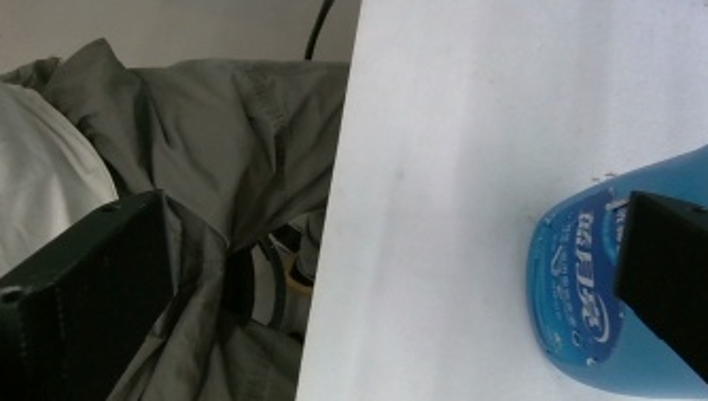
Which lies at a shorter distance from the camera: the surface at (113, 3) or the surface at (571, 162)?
the surface at (571, 162)
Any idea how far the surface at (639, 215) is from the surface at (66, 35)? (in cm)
130.4 cm
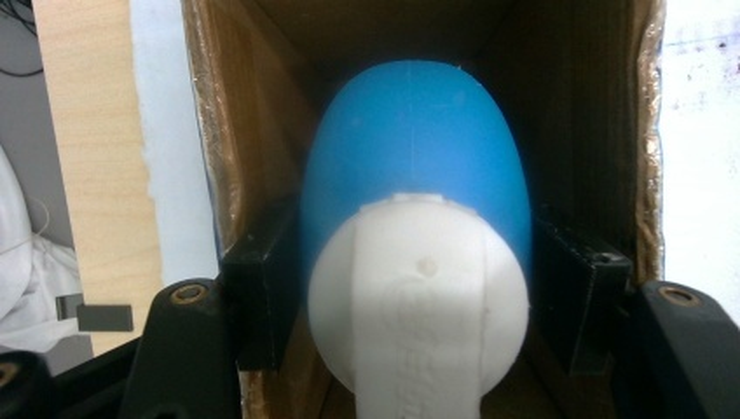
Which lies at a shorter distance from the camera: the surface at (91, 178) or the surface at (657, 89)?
the surface at (657, 89)
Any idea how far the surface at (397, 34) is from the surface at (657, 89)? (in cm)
11.0 cm
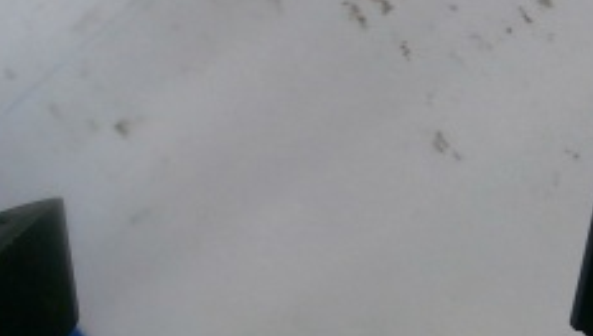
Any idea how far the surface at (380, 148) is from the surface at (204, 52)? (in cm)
9.1 cm
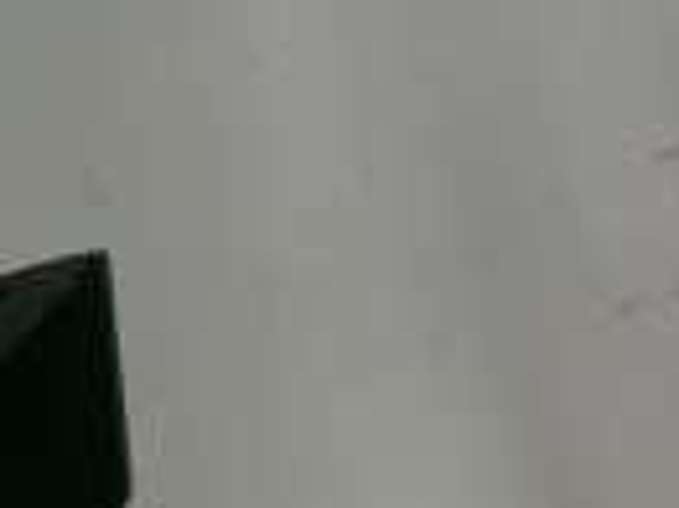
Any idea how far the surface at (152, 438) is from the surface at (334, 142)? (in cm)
6.7 cm
